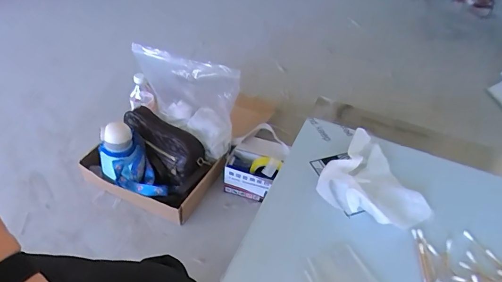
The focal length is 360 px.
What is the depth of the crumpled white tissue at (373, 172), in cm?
43.9
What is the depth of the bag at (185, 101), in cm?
97.8
